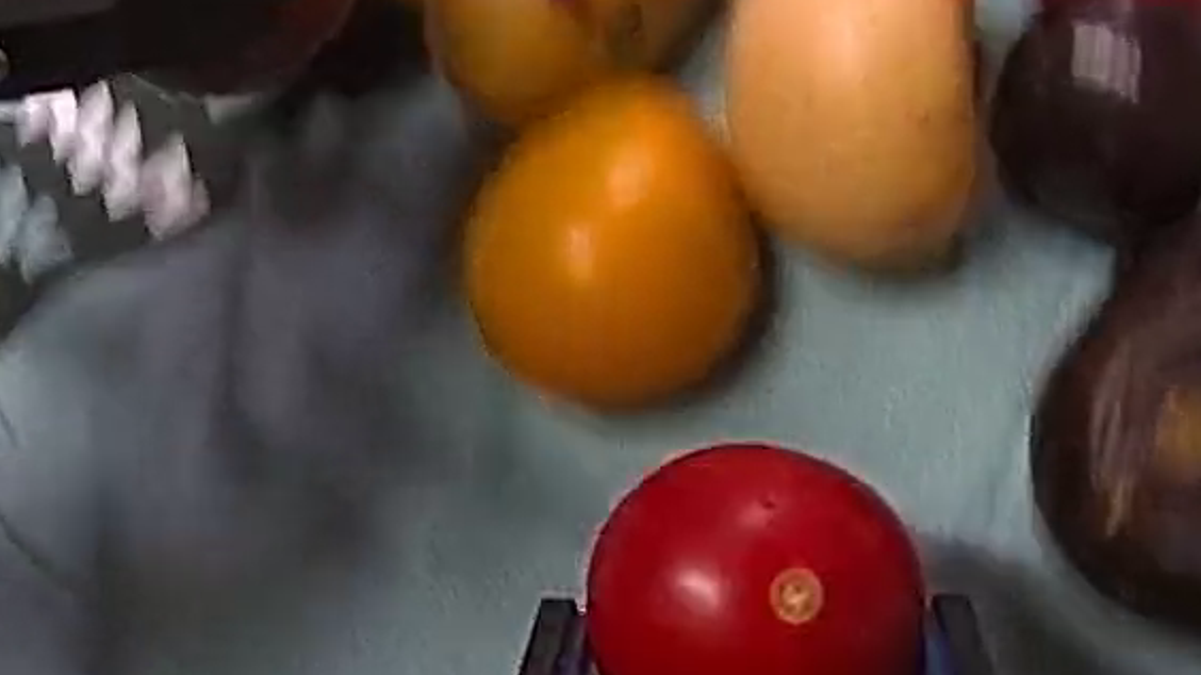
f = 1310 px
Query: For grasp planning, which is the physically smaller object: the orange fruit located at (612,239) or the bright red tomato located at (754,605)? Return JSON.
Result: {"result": "bright red tomato"}
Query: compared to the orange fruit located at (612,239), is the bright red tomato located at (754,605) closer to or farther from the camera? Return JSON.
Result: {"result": "closer"}
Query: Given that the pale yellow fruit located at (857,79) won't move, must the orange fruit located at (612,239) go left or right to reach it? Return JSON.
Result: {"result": "right"}
